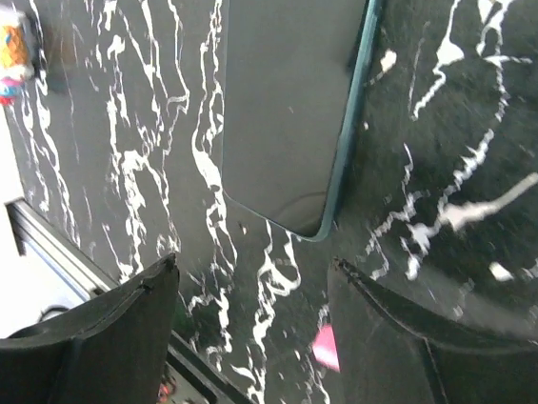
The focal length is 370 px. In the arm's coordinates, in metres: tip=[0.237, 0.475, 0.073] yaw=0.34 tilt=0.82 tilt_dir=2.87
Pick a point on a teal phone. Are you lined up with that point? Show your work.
Teal phone: pixel (300, 40)
Where the gripper would land if lowered straight down: (317, 226)
Error right in the image ≈ -0.015 m
Error up in the image ≈ 0.082 m
Image right, in the arm's axes = (cos(yaw), sin(yaw)) = (cos(0.34), sin(0.34)) = (0.943, 0.333)
Image up, in the arm's axes = (-sin(yaw), cos(yaw)) = (-0.333, 0.943)
Move = error right * image right + error up * image up = -0.015 * (0.943, 0.333) + 0.082 * (-0.333, 0.943) = (-0.041, 0.072) m
Target = tip + move = (0.237, 0.475) + (-0.041, 0.072) = (0.196, 0.547) m
Distance to move = sqrt((-0.041)^2 + 0.072^2) = 0.083 m
Lined up (within 0.02 m)? 0.083 >= 0.02, so no
